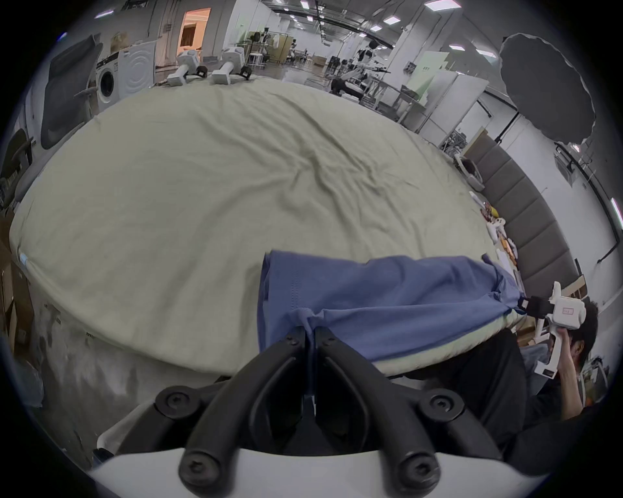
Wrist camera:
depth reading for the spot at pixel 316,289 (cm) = 15.1
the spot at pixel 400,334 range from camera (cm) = 14.9
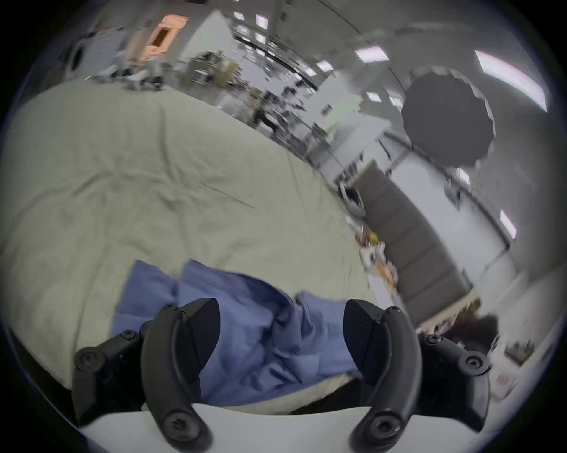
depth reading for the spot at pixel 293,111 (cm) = 343.4
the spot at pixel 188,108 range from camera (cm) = 50.9
